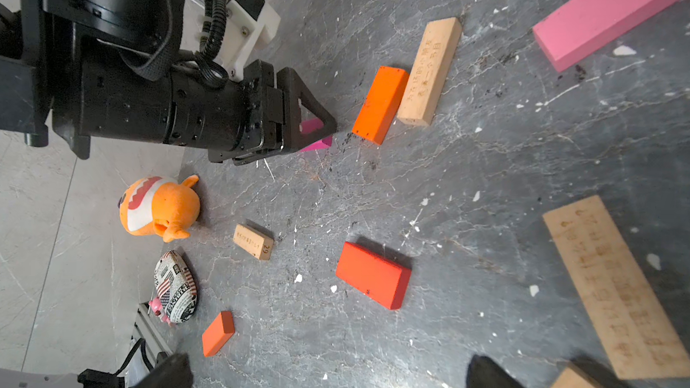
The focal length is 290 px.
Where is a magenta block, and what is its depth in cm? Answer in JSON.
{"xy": [324, 145], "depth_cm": 31.0}
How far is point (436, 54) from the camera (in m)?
0.22
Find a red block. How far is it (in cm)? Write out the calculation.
Pixel: (366, 271)
Edge pixels: (339, 261), (405, 292)
Size in pixels = sqrt((405 - 339)**2 + (292 - 261)**2) = 73 px
True size ~ 6.1 cm
Depth = focal length * true size / size in pixels = 290 * 6.1 / 73 = 24.2 cm
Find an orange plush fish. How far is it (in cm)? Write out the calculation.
Pixel: (159, 205)
Edge pixels: (158, 177), (160, 236)
Size in pixels = sqrt((160 - 158)**2 + (236 - 177)**2) = 59 px
True size ~ 10.4 cm
Depth = focal length * true size / size in pixels = 290 * 10.4 / 59 = 51.1 cm
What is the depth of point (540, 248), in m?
0.17
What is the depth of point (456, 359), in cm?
18.5
